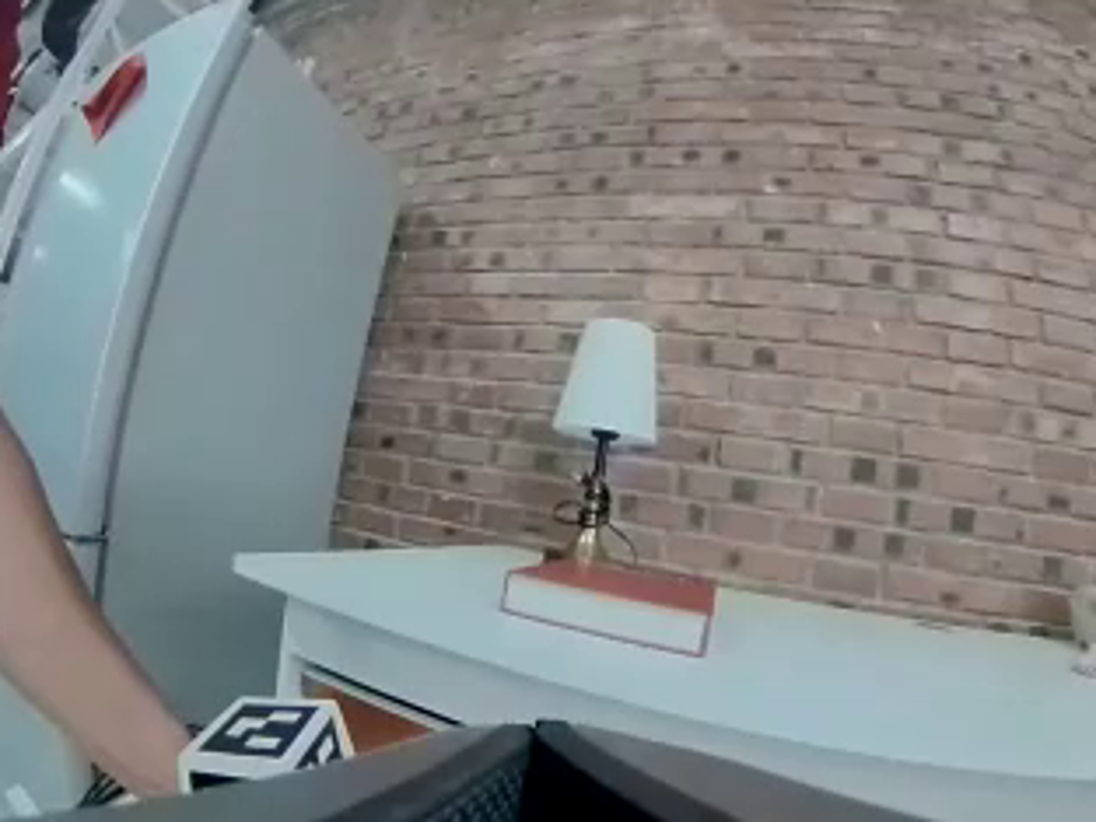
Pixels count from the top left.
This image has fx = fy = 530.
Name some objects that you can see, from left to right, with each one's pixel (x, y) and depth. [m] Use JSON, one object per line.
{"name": "white table lamp", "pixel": [607, 397], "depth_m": 0.767}
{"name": "red book", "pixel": [656, 610], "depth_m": 0.407}

